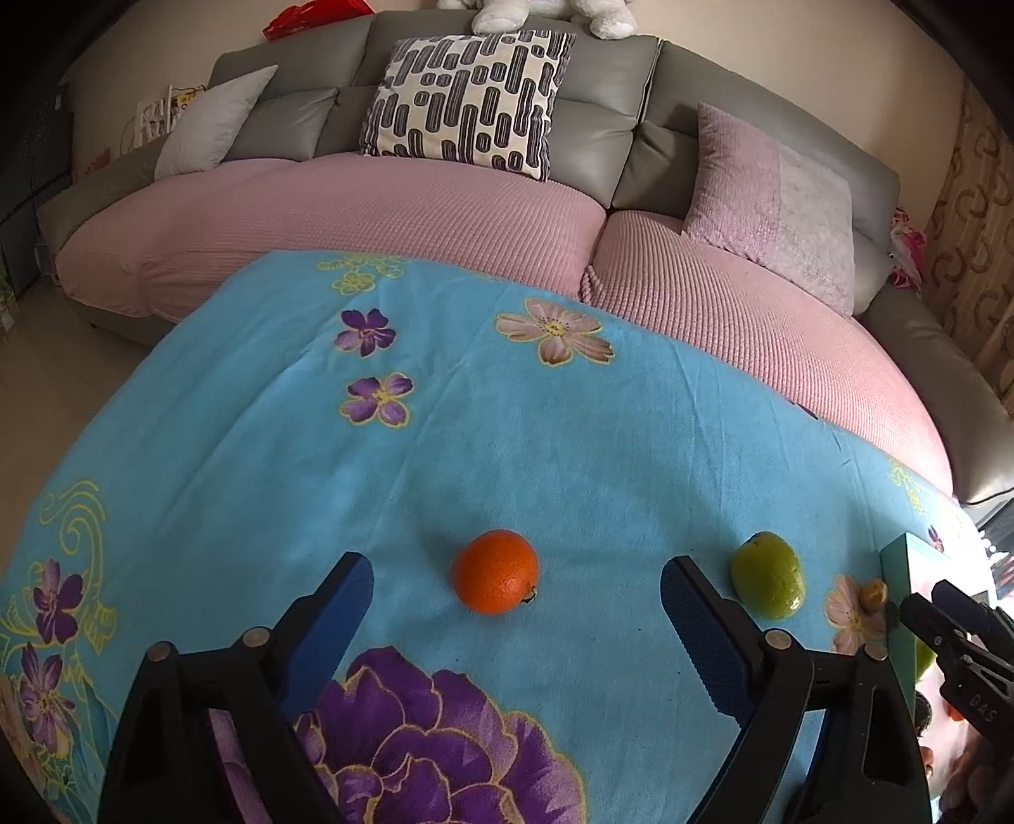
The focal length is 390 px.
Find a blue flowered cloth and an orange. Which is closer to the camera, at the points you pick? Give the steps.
Blue flowered cloth: pixel (507, 431), depth ≈ 21.4 cm
Orange: pixel (496, 572), depth ≈ 14.2 cm
Compare the depths: 14.2 < 21.4
Answer: orange
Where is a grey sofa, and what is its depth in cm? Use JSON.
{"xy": [603, 127], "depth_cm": 62.4}
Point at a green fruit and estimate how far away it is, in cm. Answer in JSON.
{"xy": [767, 573], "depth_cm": 16.0}
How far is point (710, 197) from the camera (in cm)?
52.8
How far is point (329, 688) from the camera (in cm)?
11.7
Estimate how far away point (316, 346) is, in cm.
22.3
